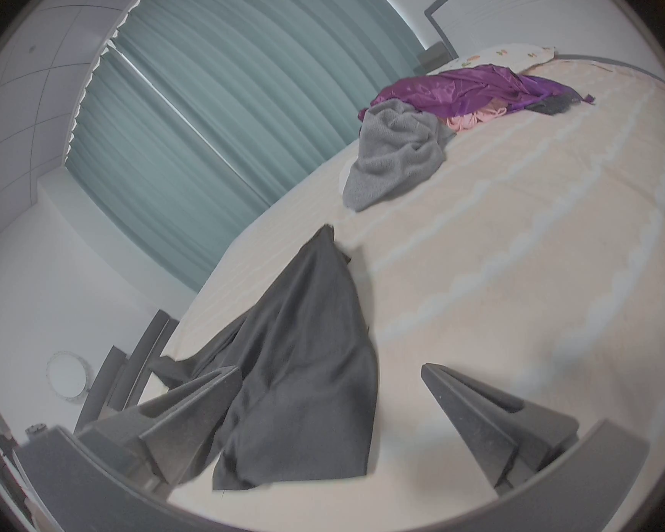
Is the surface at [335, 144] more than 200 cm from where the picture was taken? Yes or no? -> No
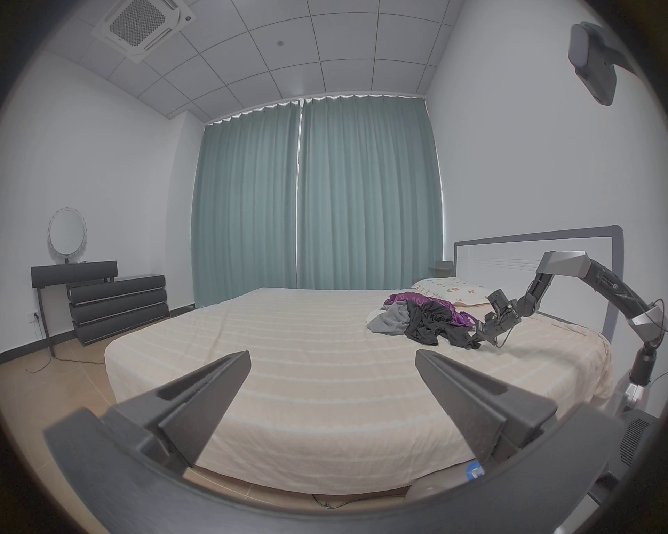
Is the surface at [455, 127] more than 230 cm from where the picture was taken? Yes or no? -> No
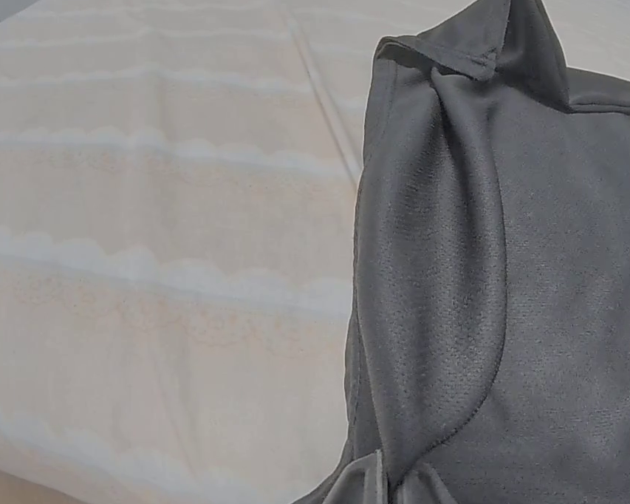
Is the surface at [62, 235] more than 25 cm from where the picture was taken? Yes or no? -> No
